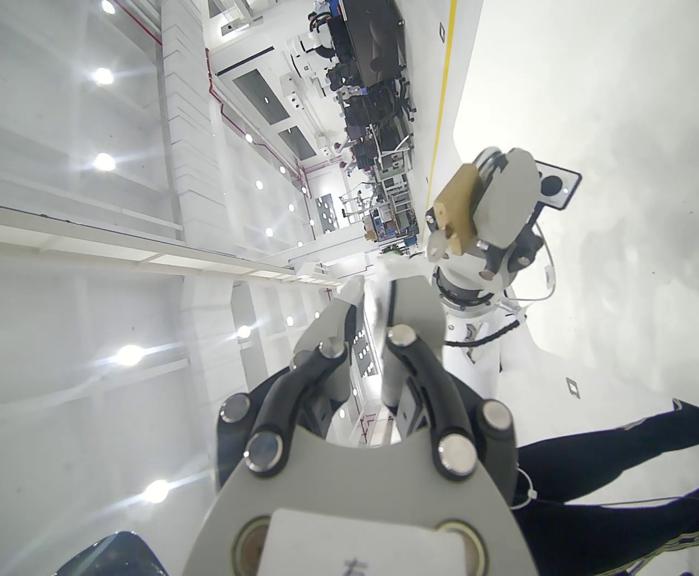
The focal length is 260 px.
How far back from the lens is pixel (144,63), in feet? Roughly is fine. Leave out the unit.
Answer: 14
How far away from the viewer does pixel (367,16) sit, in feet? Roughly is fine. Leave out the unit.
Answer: 10
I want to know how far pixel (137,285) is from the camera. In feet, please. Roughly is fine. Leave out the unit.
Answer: 11
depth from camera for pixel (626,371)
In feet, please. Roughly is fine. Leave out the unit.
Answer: 1
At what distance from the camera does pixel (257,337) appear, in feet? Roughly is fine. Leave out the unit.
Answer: 17
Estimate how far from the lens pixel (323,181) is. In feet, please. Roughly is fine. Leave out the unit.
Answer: 25
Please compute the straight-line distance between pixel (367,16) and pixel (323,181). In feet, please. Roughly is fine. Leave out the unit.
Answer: 15
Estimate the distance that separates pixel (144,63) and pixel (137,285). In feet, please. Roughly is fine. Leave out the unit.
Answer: 14
